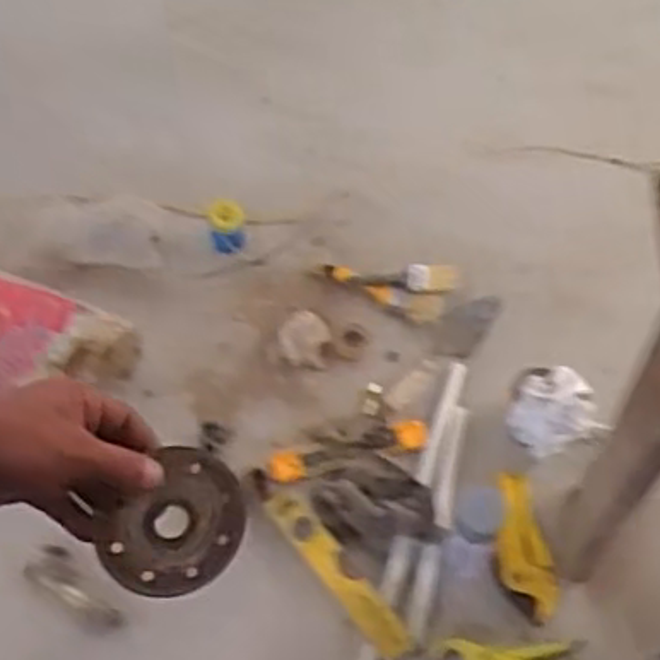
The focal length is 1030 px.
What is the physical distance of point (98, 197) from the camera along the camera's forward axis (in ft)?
6.809

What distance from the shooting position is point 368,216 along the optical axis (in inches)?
78.90

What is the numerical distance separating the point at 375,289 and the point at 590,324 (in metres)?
0.385

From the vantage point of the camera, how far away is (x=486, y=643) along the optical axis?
148.8 centimetres

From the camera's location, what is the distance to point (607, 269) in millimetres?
1842

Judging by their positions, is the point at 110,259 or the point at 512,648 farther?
the point at 110,259

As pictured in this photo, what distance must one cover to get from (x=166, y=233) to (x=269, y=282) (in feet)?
0.771

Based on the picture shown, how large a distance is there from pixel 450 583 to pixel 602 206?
823mm

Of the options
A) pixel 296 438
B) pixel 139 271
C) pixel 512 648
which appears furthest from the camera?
pixel 139 271

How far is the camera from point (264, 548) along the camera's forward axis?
1.576 m

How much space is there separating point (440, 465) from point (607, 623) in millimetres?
346

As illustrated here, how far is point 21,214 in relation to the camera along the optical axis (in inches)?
82.90

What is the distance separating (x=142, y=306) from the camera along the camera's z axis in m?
1.934

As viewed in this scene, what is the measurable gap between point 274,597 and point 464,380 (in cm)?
48.2

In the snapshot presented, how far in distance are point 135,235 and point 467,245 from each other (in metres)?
0.621

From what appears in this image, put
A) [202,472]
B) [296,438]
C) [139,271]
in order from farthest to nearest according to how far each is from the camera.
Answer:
[139,271], [296,438], [202,472]

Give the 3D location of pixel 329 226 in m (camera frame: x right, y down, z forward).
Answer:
(0.000, -0.195, 1.951)

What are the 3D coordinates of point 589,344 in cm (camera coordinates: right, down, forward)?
(44.5, 2.6, 173.9)

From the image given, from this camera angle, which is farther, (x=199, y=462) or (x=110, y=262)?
(x=110, y=262)

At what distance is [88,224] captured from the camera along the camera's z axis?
204.5 centimetres

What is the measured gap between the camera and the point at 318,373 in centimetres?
175.4

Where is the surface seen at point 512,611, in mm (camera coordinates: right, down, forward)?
(266, 411, 1500)

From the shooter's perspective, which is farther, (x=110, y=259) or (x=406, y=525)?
(x=110, y=259)
